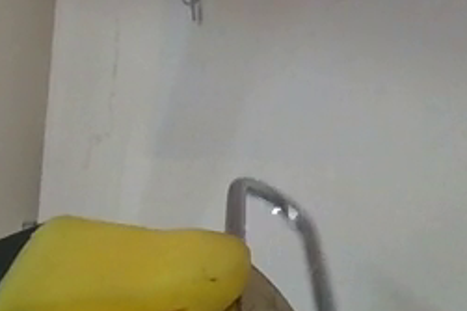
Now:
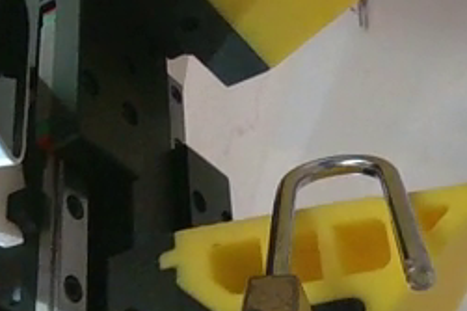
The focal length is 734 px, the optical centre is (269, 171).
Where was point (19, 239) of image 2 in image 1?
moved
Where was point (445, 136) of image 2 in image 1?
[275, 129]
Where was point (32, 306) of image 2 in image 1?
moved
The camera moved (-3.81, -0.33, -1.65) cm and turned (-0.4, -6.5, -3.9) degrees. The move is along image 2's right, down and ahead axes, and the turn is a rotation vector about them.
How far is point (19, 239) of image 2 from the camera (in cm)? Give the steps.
Same point in image 1: it moved, so can't triangulate
Depth ≈ 16.0 cm
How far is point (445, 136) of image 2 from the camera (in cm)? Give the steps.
Same point in image 1: (275, 129)
Lens distortion: small
With the camera's turn undone = (275, 129) rotated by (0.4, 6.5, 3.9) degrees = (362, 127)
Shift in x = 362 − 445 = -83 px
Pixels from centre = 362 − 269 = 93 px
Depth = (focal length × move right − pixels from centre × move ahead) / shift = (734 × (-3.81) − 93 × (-1.65)) / (-83) = (-2796.54 − (-153.45)) / (-83) = -2643.09 / (-83) = 31.8 cm
